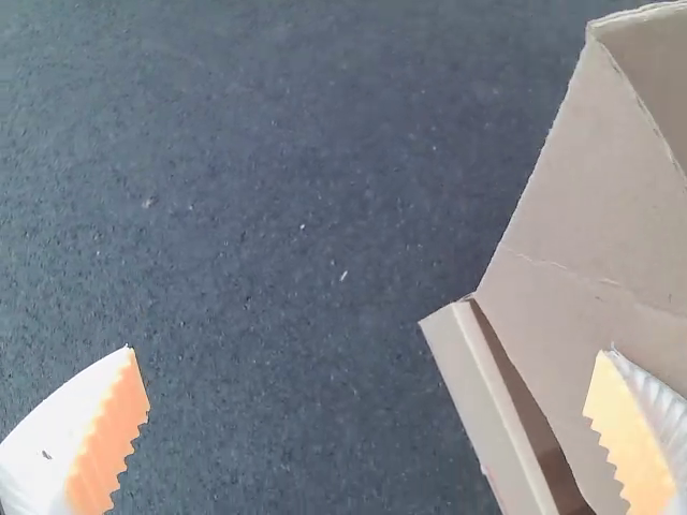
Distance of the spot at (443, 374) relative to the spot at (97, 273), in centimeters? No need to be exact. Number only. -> 18
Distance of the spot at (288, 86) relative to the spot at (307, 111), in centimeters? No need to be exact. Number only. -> 2
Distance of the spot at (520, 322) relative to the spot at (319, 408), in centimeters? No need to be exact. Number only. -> 13
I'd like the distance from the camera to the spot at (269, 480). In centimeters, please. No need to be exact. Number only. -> 26
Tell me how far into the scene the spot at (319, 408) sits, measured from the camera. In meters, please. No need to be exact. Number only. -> 0.26
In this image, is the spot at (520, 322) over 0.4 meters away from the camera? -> No
